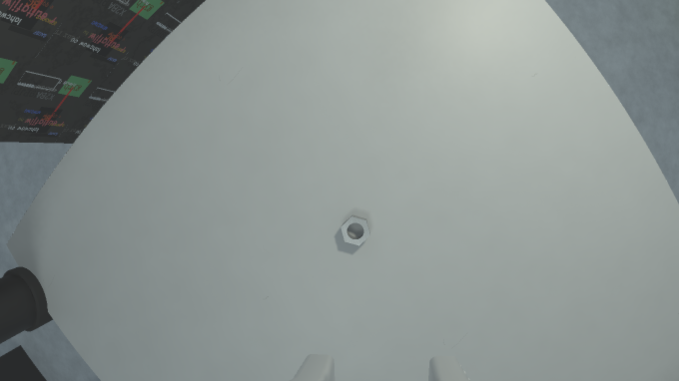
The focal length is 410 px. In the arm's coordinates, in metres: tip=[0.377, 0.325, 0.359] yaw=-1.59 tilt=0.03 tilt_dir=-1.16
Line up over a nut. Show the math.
Nut: at (350, 237)
Spot straight below the gripper: (375, 232)
Offset right in the image: about -0.024 m
Offset up in the image: about -0.004 m
Image right, in the arm's axes = (cos(yaw), sin(yaw)) = (cos(-1.59), sin(-1.59)) = (-0.019, -1.000)
Image up, in the arm's axes = (-sin(yaw), cos(yaw)) = (1.000, -0.019)
Move = offset right * image right + offset up * image up = -0.024 * (-0.019, -1.000) + (-0.004) * (1.000, -0.019) = (-0.004, 0.024) m
New position = tip + move = (0.377, 0.325) + (-0.004, 0.024) = (0.373, 0.349) m
Distance to move = sqrt((-0.004)^2 + 0.024^2) = 0.024 m
Lined up already (within 0.02 m)? 0.024 >= 0.02, so no
